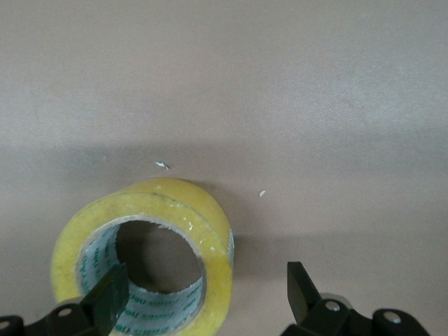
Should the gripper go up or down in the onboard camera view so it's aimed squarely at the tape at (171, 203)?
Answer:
up
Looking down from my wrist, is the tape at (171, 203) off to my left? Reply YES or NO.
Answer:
YES
